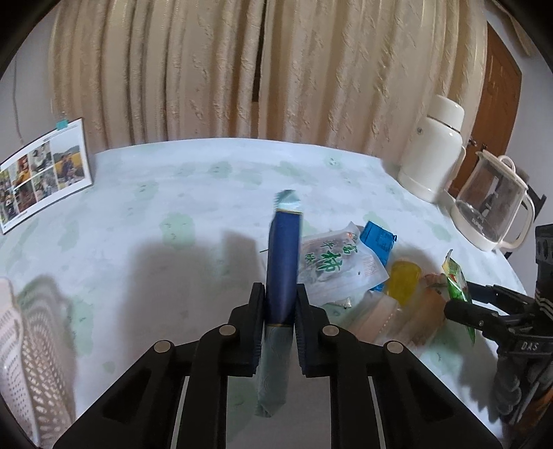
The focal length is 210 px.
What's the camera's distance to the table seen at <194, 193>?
About 29.3 centimetres.
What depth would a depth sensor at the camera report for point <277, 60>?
About 60.1 centimetres.
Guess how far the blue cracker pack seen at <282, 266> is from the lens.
About 10.6 centimetres.
